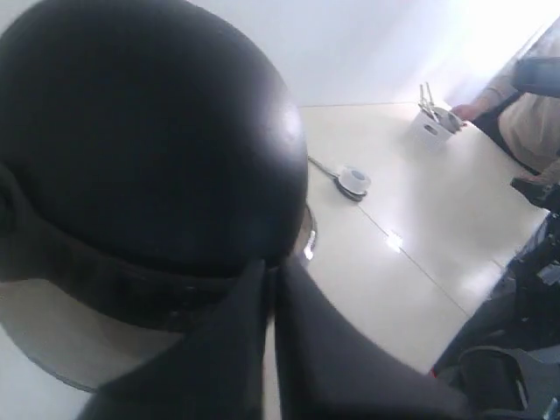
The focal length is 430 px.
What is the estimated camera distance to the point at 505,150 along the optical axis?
5.402 ft

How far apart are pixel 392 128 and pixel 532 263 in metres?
0.549

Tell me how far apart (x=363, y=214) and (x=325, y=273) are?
0.224 m

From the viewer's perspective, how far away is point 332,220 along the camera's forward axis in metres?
0.832

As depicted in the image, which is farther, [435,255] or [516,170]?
[516,170]

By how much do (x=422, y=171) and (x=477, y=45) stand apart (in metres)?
0.645

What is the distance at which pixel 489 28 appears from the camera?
1484mm

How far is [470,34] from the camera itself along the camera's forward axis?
56.38 inches

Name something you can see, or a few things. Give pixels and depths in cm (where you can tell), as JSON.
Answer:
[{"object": "white holder", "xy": [432, 127], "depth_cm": 133.6}, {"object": "cable", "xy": [346, 192]}, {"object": "seated person", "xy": [525, 122], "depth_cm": 153.4}]

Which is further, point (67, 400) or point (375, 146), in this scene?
point (375, 146)

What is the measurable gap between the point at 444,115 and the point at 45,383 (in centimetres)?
127.2

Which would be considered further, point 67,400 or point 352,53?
point 352,53

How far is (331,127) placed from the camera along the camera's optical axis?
1138 mm

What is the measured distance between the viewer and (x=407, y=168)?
1.165 meters

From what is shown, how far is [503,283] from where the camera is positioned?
1.035m

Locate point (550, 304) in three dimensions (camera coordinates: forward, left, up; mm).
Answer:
(961, -602, -253)

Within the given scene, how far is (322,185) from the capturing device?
909 millimetres

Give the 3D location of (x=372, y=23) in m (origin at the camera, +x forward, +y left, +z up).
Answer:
(1.057, -0.228, 0.408)
